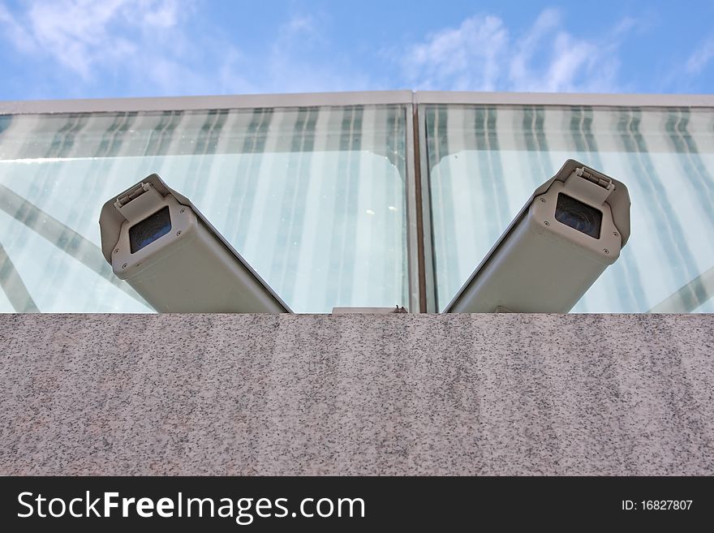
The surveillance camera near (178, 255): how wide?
0.5 ft.
